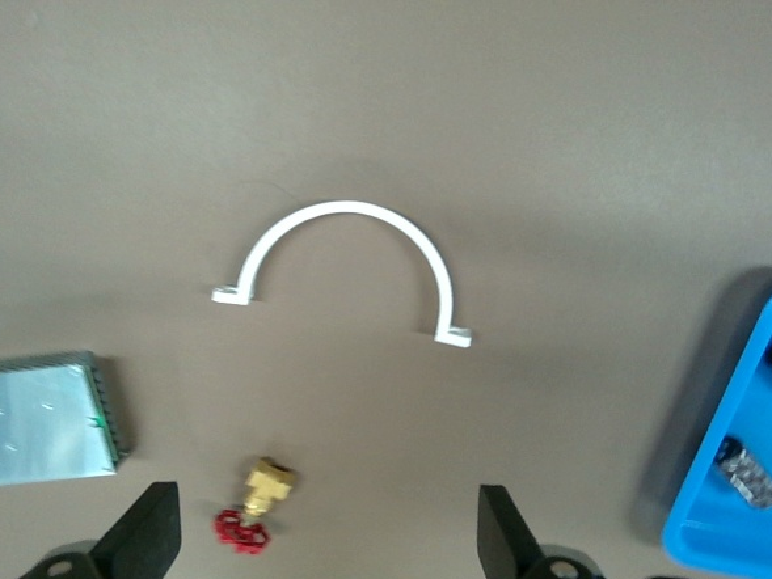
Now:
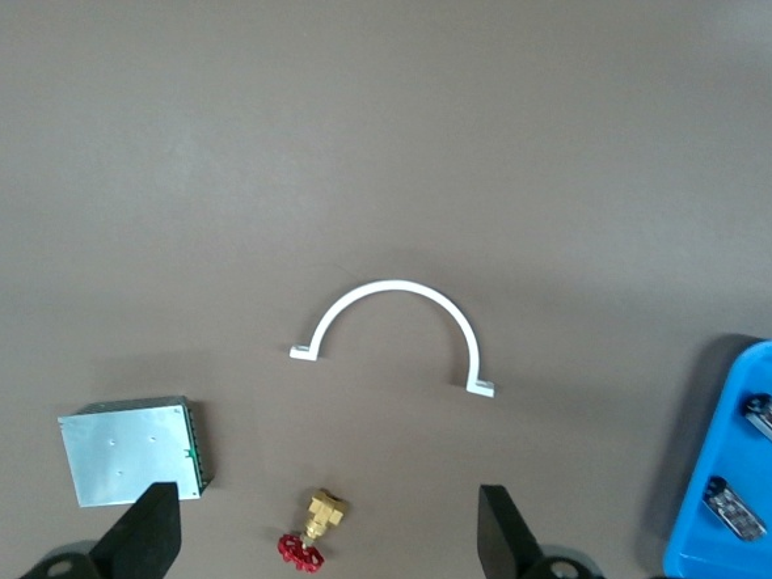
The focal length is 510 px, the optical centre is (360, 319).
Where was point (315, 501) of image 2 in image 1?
[256, 473]
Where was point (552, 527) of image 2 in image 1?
[536, 495]
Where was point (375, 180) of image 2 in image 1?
[315, 64]
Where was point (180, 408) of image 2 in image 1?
[79, 368]
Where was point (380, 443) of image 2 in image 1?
[333, 403]
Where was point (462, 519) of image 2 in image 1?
[431, 488]
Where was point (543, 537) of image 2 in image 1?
[525, 507]
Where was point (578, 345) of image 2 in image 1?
[575, 281]
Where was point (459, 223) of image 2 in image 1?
[427, 123]
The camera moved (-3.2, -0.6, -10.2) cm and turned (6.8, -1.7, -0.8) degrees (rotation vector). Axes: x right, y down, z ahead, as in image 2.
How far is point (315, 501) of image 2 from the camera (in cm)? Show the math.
In image 1: (256, 473)
Lens distortion: small
Corrected for the turn = (256, 473) rotated by (-6.8, 1.7, 0.8) degrees = (265, 539)
Disparity in x = 265 - 315 = -50 px
Pixels from centre = 265 - 360 = -95 px
Depth = (focal length × move right - pixels from centre × move ahead) / disparity = (510 × (-3.2) - (-95) × (-10.2)) / (-50) = (-1632 - 969) / (-50) = -2601 / (-50) = 52.0 cm
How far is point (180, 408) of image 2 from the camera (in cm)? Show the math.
In image 1: (79, 368)
Lens distortion: small
Corrected for the turn = (79, 368) rotated by (-6.8, 1.7, 0.8) degrees = (93, 425)
Disparity in x = 93 - 180 = -87 px
Pixels from centre = 93 - 360 = -267 px
Depth = (focal length × move right - pixels from centre × move ahead) / disparity = (510 × (-3.2) - (-267) × (-10.2)) / (-87) = (-1632 - 2723.4) / (-87) = -4355.4 / (-87) = 50.1 cm
